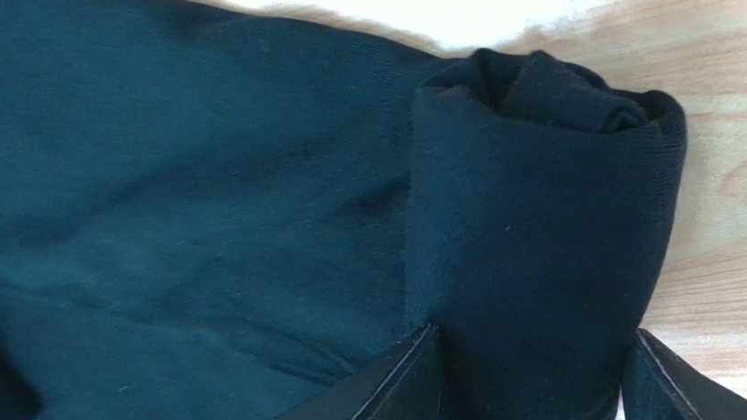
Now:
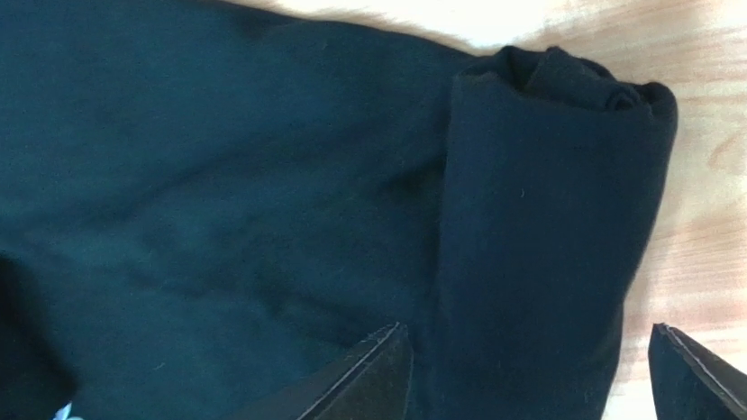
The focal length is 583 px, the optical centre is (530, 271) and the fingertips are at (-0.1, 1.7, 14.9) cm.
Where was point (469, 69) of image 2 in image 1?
[436, 78]
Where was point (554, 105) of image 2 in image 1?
[540, 128]
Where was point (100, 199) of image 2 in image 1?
[35, 216]
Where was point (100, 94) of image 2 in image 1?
[23, 100]
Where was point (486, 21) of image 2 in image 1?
[457, 20]
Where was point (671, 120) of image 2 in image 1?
[681, 138]
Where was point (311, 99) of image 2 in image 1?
[257, 109]
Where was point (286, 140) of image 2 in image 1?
[232, 154]
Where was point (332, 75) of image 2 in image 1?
[279, 81]
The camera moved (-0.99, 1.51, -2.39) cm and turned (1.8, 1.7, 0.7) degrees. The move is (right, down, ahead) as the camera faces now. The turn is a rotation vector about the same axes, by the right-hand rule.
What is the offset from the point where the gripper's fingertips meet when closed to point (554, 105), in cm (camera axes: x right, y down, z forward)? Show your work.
Match in image 1: (540, 128)
Lens distortion: small
Without the rotation = (540, 128) rotated by (-1.8, -1.7, -0.7) degrees = (521, 147)
Disparity in y = 147 - 105 = 42 px
Pixels from centre = 147 - 271 = -124 px
Depth = (focal length · move down - pixels from centre · move ahead) / disparity = (583 · 1.51 - (-124) · (-2.39)) / 42 = (880.33 - 296.36) / 42 = 583.97 / 42 = 13.9 cm
Right of the camera = (x - centre x) · depth / focal length = (554 - 530) · 13.9 / 583 = 0.6 cm
Down from the camera = (y - centre y) · depth / focal length = (105 - 271) · 13.9 / 583 = -4.0 cm
From the fingertips = (right, down, depth) - fingertips = (0.6, -4.0, 13.9) - (-0.1, 1.7, 14.9) = (0.7, -5.7, -1.0) cm
If I closed now, would that point be between the fingertips? no
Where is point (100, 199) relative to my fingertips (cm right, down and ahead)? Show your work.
Match in image 1: (35, 216)
Lens distortion: small
Without the rotation = (35, 216) rotated by (-1.8, -1.7, -0.7) degrees = (5, 240)
Disparity in x = 5 - 100 = -95 px
Pixels from centre = 5 - 530 = -525 px
Depth = (focal length · move right - pixels from centre · move ahead) / disparity = (583 · (-0.99) - (-525) · (-2.39)) / (-95) = (-577.17 - 1254.75) / (-95) = -1831.92 / (-95) = 19.3 cm
Right of the camera ≈ -14.4 cm
Down from the camera ≈ -2.4 cm
From the fingertips = (right, down, depth) - fingertips = (-14.4, -2.4, 19.3) - (-0.1, 1.7, 14.9) = (-14.3, -4.1, 4.4) cm
If I closed now, would that point be between the fingertips? no
